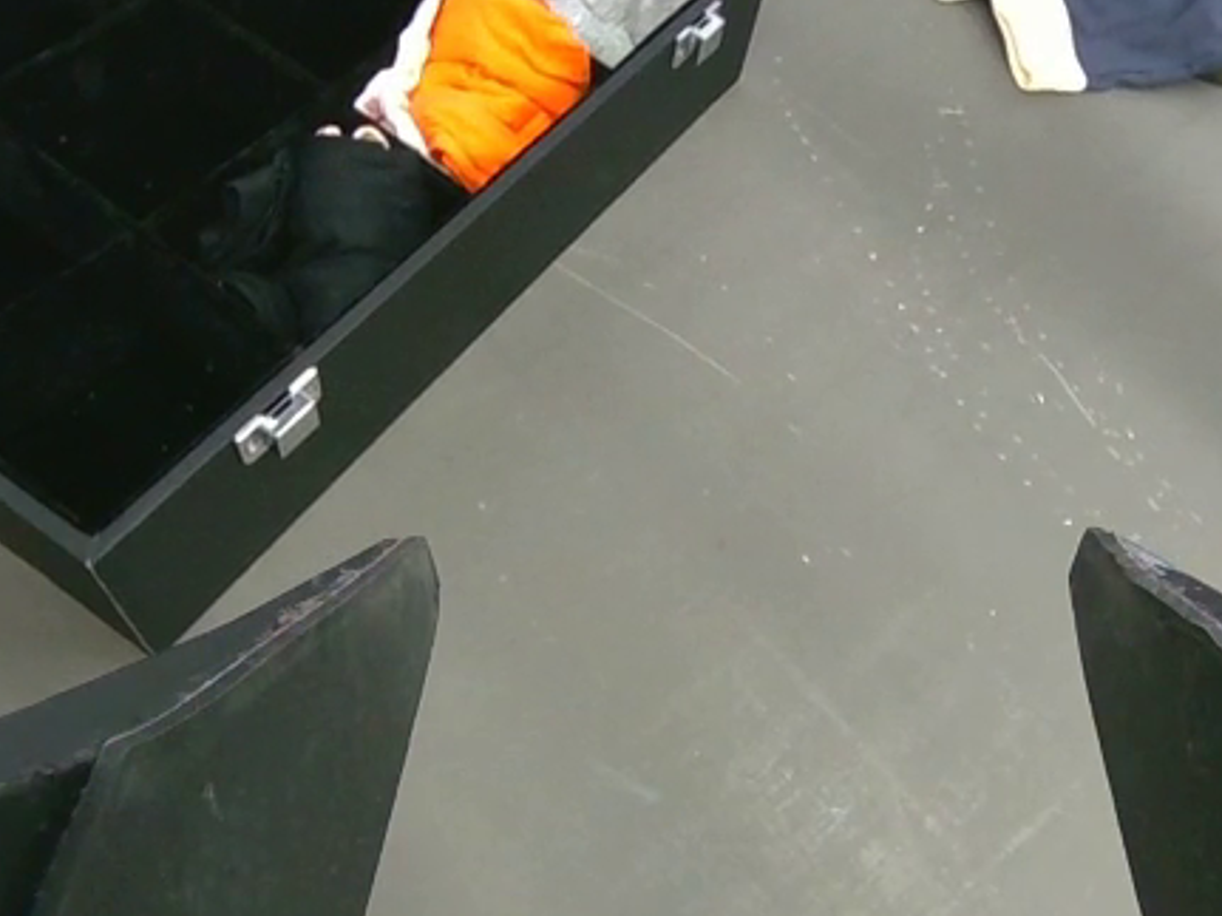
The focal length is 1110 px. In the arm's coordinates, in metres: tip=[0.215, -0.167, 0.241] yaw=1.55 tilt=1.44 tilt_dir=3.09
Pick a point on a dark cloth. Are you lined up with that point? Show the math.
Dark cloth: at (324, 219)
Where the gripper would land if lowered vertically: (602, 876)
Error right in the picture: about -0.111 m
Error up in the picture: about 0.187 m
Picture right, in the arm's axes = (cos(yaw), sin(yaw)) = (cos(1.55), sin(1.55)) = (0.021, 1.000)
Picture up, in the arm's axes = (-sin(yaw), cos(yaw)) = (-1.000, 0.021)
Move = error right * picture right + error up * picture up = -0.111 * (0.021, 1.000) + 0.187 * (-1.000, 0.021) = (-0.189, -0.107) m
Goal = tip + move = (0.215, -0.167) + (-0.189, -0.107) = (0.026, -0.274) m
Distance to move = sqrt((-0.189)^2 + (-0.107)^2) = 0.217 m
Lined up (within 0.02 m)? 0.217 >= 0.02, so no
